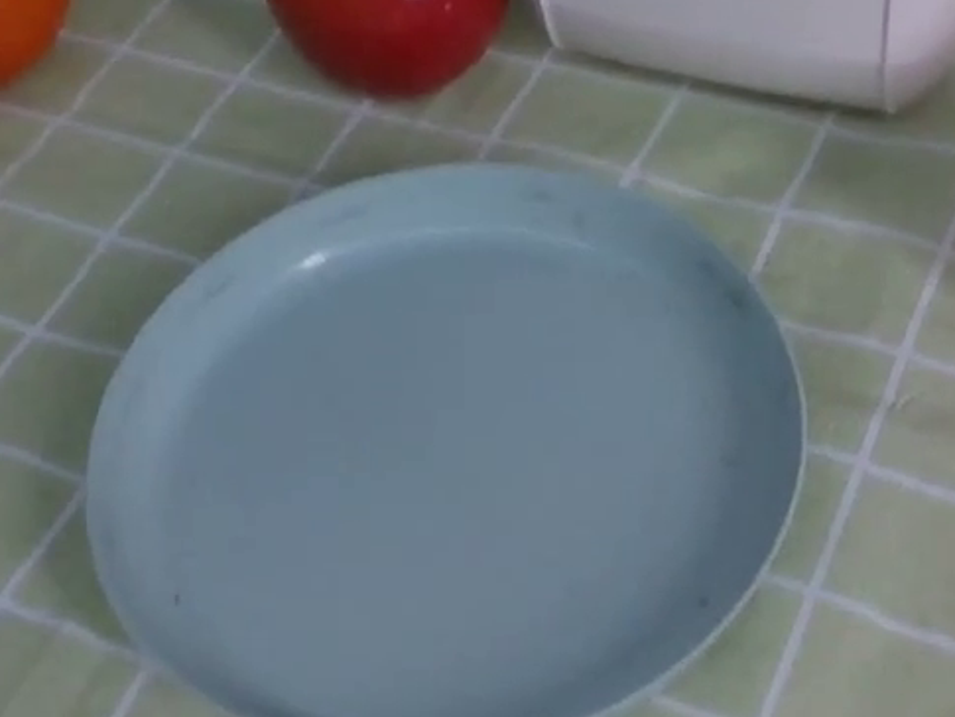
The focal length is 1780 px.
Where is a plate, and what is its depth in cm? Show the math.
Position in the image: (449, 440)
Endpoints: (89, 462), (802, 462)
Span in pixels = 802 - 89 = 713 px
True span ≈ 18.5 cm
Depth = focal length × true span / span in pixels = 1780 × 18.5 / 713 = 46.2 cm
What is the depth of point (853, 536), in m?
0.440
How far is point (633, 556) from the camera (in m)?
0.444
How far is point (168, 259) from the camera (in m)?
0.547
